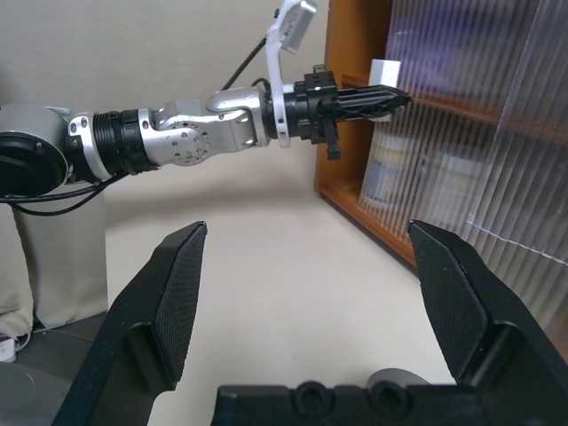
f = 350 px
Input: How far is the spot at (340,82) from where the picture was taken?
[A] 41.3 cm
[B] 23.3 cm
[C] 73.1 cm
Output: [A] 41.3 cm
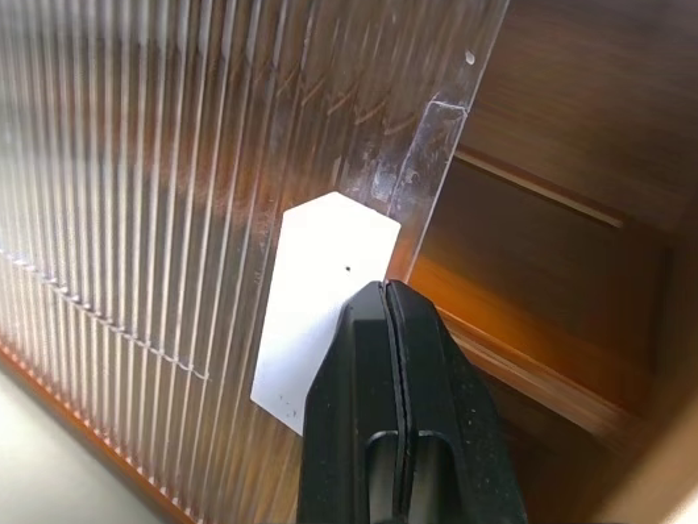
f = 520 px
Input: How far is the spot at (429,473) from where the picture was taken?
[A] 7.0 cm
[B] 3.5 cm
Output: [A] 7.0 cm
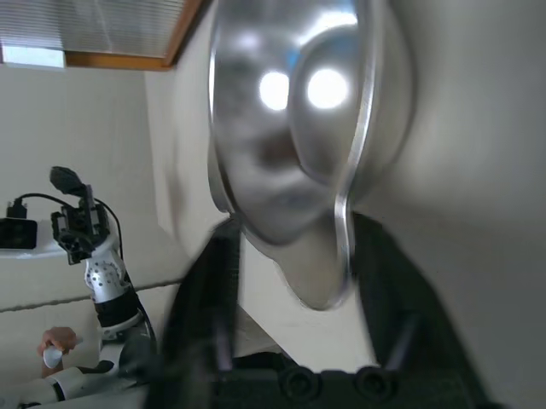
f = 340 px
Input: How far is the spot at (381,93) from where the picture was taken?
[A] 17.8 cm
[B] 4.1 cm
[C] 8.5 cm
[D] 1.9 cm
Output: [C] 8.5 cm
